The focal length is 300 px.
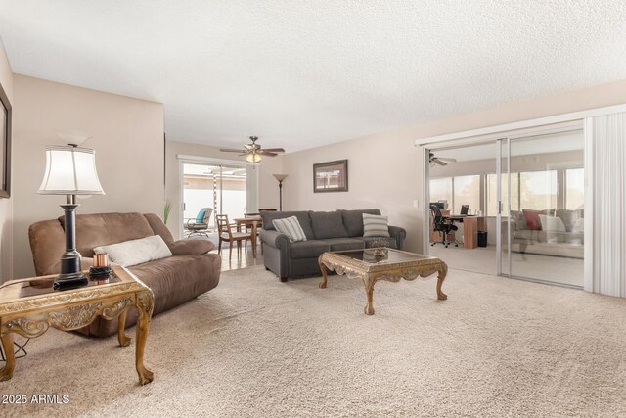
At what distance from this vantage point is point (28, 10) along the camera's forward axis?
211 cm

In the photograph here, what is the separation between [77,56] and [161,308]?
2.44 meters

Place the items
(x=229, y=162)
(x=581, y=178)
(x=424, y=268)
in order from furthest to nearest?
(x=229, y=162)
(x=581, y=178)
(x=424, y=268)

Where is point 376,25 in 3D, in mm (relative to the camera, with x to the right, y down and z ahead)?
(479, -1388, 2309)

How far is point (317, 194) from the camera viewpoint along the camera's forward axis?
7.41m

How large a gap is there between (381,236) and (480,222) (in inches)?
158

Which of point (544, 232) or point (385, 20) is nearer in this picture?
point (385, 20)

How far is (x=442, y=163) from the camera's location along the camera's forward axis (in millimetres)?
6980

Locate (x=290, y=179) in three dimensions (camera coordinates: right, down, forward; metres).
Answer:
(-0.62, -0.79, 8.18)

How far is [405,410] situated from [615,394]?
119cm

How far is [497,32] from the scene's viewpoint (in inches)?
94.7

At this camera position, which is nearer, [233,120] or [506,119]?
[506,119]

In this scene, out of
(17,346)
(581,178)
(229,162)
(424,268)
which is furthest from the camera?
(229,162)

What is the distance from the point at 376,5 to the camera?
2066mm

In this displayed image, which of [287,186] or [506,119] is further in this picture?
[287,186]

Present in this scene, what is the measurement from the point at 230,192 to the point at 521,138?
6.46 meters

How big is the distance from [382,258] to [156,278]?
2164 millimetres

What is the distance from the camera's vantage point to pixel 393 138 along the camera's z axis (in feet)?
18.6

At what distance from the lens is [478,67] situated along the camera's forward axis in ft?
9.95

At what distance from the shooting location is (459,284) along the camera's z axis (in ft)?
12.8

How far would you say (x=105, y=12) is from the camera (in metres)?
2.12

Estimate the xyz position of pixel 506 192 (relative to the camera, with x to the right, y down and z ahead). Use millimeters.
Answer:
(2769, -238, 4359)

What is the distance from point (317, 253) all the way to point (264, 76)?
2.29m
